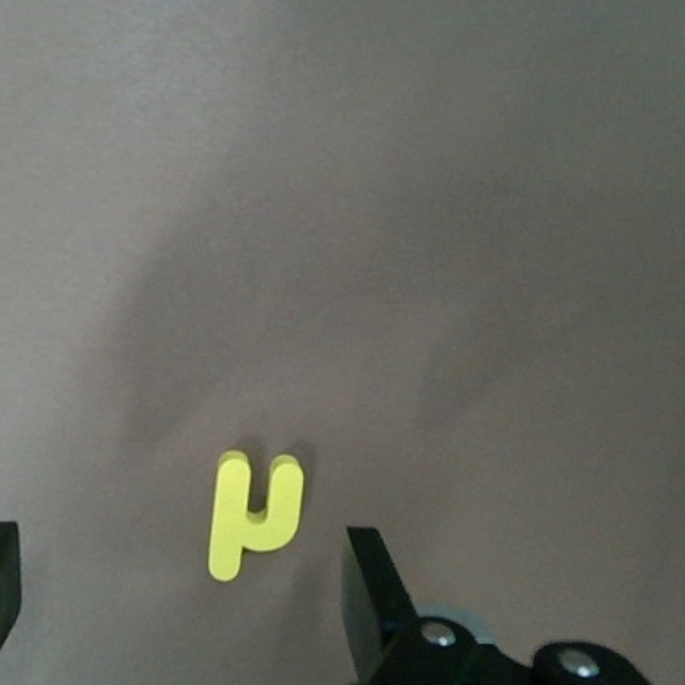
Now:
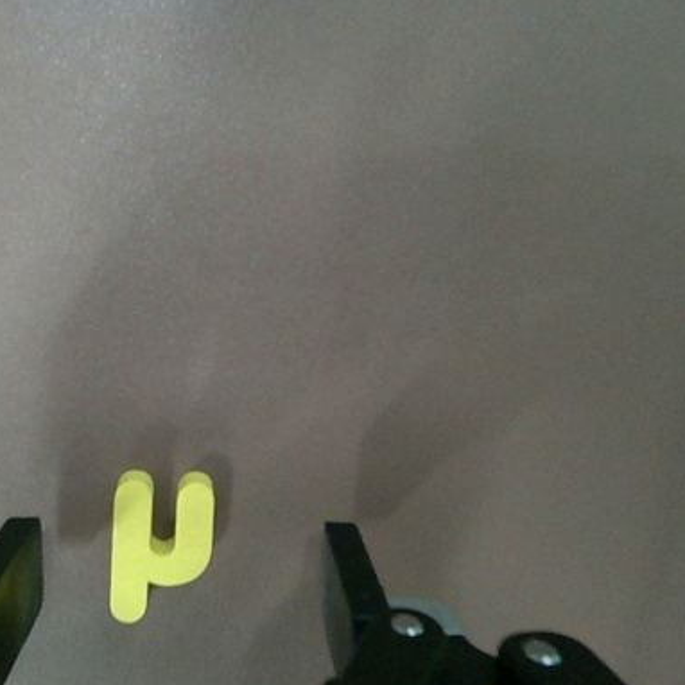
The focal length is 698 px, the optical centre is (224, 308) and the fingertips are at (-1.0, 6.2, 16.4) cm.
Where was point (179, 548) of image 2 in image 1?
[270, 519]
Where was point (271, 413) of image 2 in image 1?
[350, 408]
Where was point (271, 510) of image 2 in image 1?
[348, 491]
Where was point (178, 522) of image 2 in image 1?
[270, 497]
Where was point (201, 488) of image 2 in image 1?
[292, 468]
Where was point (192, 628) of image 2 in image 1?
[276, 589]
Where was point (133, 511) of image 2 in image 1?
[232, 486]
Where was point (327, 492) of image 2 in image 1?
[395, 479]
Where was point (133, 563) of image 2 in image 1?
[230, 531]
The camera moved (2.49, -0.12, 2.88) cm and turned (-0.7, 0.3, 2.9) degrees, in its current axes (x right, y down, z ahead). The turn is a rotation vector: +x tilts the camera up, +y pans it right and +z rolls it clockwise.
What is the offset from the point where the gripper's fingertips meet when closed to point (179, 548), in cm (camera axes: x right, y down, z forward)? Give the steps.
In image 1: (270, 519)
Lens distortion: small
Corrected for the turn = (270, 519) rotated by (0.7, -0.3, -2.9) degrees = (277, 507)
Disparity in x = 277 − 179 = 98 px
Pixels from centre = 277 − 224 = 53 px
Depth = (focal length × move right − pixels from centre × move ahead) / disparity = (698 × 2.49 − 53 × 2.88) / 98 = (1738.02 − 152.64) / 98 = 1585.38 / 98 = 16.2 cm
Right of the camera = (x − centre x) × depth / focal length = (179 − 224) × 16.2 / 698 = -1.0 cm
Down from the camera = (y − centre y) × depth / focal length = (548 − 308) × 16.2 / 698 = 5.6 cm
From the fingertips = (right, down, depth) − fingertips = (-1.0, 5.6, 16.2) − (-1.0, 6.2, 16.4) = (0.0, -0.6, -0.2) cm
Between the fingers? yes
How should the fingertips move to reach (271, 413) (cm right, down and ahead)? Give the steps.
In image 1: (350, 408)
Lens distortion: small
Corrected for the turn = (350, 408) rotated by (0.7, -0.3, -2.9) degrees = (351, 393)
Disparity in x = 351 − 271 = 80 px
Pixels from centre = 351 − 224 = 127 px
Depth = (focal length × move right − pixels from centre × move ahead) / disparity = (698 × 2.49 − 127 × 2.88) / 80 = (1738.02 − 365.76) / 80 = 1372.26 / 80 = 17.2 cm
Right of the camera = (x − centre x) × depth / focal length = (271 − 224) × 17.2 / 698 = 1.2 cm
Down from the camera = (y − centre y) × depth / focal length = (413 − 308) × 17.2 / 698 = 2.6 cm
From the fingertips = (right, down, depth) − fingertips = (1.2, 2.6, 17.2) − (-1.0, 6.2, 16.4) = (2.2, -3.6, 0.8) cm
Between the fingers? no
